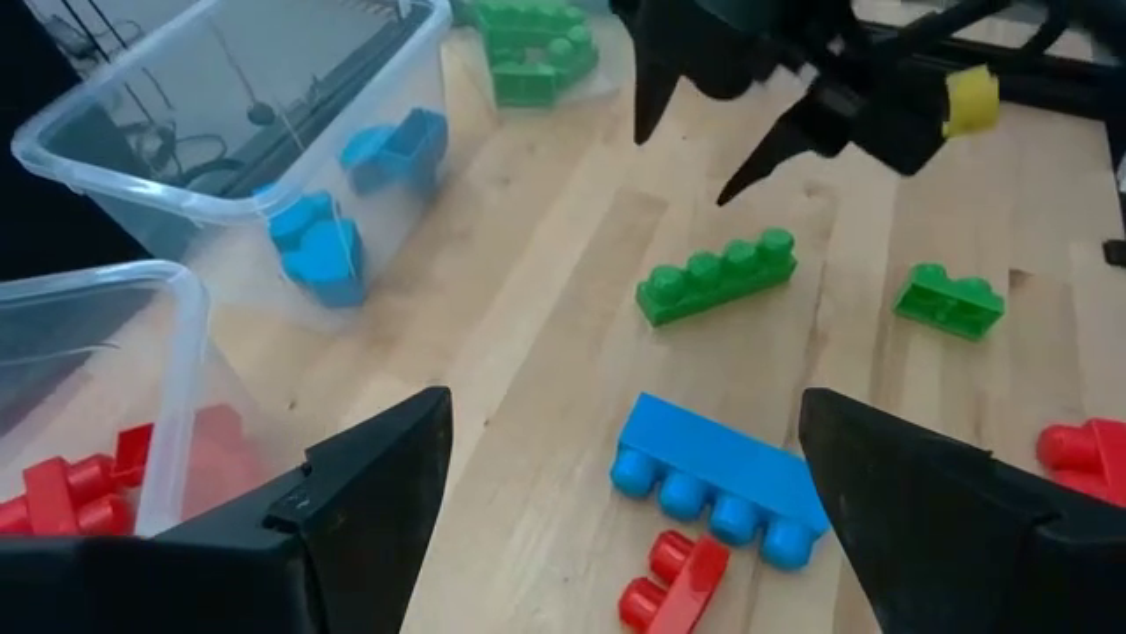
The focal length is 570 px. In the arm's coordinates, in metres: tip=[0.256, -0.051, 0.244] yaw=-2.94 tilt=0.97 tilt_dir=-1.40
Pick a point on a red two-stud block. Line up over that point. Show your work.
Red two-stud block: pixel (658, 610)
Spot straight below the gripper: (568, 627)
Gap right in the image ≈ 0.047 m
Gap up in the image ≈ 0.004 m
Image right, in the arm's axes = (cos(yaw), sin(yaw)) = (cos(-2.94), sin(-2.94)) = (-0.980, -0.200)
Image up, in the arm's axes = (-sin(yaw), cos(yaw)) = (0.200, -0.980)
Move = gap right · image right + gap up · image up = 0.047 · (-0.980, -0.200) + 0.004 · (0.200, -0.980) = (-0.045, -0.013) m
Target = tip + move = (0.256, -0.051) + (-0.045, -0.013) = (0.211, -0.064) m
Length of the move = √((-0.045)² + (-0.013)²) = 0.047 m
Lined up before the move (within 0.02 m)? 0.047 ≥ 0.02, so no
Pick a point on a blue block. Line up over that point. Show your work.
Blue block: pixel (722, 469)
Spot straight below the gripper: (568, 627)
Gap right in the image ≈ 0.091 m
Gap up in the image ≈ 0.080 m
Image right, in the arm's axes = (cos(yaw), sin(yaw)) = (cos(-2.94), sin(-2.94)) = (-0.980, -0.200)
Image up, in the arm's axes = (-sin(yaw), cos(yaw)) = (0.200, -0.980)
Move = gap right · image right + gap up · image up = 0.091 · (-0.980, -0.200) + 0.080 · (0.200, -0.980) = (-0.073, -0.097) m
Target = tip + move = (0.256, -0.051) + (-0.073, -0.097) = (0.183, -0.148) m
Length of the move = √((-0.073)² + (-0.097)²) = 0.121 m
Lined up before the move (within 0.02 m)? 0.121 ≥ 0.02, so no
